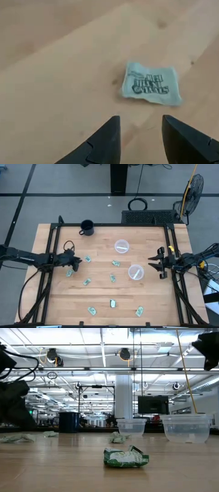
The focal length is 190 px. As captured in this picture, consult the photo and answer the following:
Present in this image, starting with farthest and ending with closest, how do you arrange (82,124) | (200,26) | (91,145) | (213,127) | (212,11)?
(212,11), (200,26), (213,127), (82,124), (91,145)

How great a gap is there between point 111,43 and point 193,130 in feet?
0.36

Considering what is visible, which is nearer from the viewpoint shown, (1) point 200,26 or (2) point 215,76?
(2) point 215,76

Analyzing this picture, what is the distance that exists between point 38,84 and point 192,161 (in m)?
0.11

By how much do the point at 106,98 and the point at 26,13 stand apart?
0.10m

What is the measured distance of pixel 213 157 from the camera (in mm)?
58

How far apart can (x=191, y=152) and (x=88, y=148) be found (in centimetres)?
3.7

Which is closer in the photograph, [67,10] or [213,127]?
[213,127]

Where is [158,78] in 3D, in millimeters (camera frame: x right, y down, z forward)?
(41, -3, 161)

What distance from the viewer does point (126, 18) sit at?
18.9 centimetres

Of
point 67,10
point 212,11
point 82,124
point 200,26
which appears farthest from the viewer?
point 212,11

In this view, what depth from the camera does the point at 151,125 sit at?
139mm

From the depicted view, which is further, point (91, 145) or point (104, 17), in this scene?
point (104, 17)

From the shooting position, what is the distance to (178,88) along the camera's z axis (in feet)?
0.53

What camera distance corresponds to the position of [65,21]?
17.0cm

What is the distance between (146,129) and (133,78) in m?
0.04

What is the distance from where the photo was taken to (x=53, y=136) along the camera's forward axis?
12.2cm

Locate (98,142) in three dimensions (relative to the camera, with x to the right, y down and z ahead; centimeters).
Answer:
(-0.4, 2.3, 7.3)

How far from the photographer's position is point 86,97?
5.50 inches

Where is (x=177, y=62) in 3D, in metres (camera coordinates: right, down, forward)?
(0.063, -0.018, 0.176)

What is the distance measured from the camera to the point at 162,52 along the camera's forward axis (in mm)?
178

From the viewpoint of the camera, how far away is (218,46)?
0.660 feet
